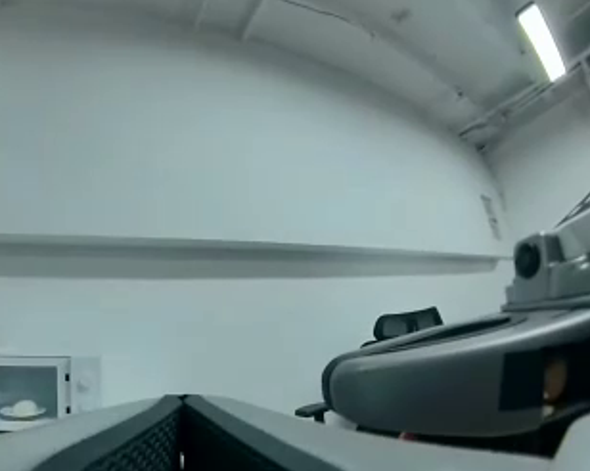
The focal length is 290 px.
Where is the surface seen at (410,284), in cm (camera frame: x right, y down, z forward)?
(92.4, 36.9, 235.6)

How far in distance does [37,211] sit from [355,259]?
6.145 ft

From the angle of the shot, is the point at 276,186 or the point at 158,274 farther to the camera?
the point at 276,186

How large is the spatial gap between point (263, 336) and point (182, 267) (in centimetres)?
55.4

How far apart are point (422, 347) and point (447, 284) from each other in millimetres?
2990

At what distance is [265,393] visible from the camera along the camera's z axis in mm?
1369

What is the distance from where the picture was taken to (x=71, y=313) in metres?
0.935

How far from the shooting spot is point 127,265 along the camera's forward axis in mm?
1149

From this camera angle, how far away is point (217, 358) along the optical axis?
1276 millimetres

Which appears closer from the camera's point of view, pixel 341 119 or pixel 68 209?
pixel 68 209

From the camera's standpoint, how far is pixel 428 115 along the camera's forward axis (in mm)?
3506

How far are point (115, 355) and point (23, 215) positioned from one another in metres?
0.723

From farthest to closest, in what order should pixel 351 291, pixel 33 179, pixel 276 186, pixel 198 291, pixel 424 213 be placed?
pixel 424 213 > pixel 351 291 > pixel 276 186 > pixel 198 291 > pixel 33 179

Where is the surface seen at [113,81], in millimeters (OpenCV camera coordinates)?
(-900, -869, 1248)

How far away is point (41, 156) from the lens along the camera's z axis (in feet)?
2.991

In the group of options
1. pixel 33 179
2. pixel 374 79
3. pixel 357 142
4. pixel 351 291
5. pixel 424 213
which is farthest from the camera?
pixel 374 79

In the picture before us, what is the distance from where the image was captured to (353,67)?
104.76 inches

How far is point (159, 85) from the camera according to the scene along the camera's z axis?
4.631 feet

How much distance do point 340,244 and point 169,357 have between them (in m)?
1.140

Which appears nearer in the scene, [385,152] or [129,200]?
[129,200]

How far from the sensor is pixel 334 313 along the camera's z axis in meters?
1.792

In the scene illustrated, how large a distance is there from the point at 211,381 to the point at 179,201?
87.2 centimetres

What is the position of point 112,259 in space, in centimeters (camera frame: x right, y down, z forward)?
(-80.9, 10.3, 111.4)
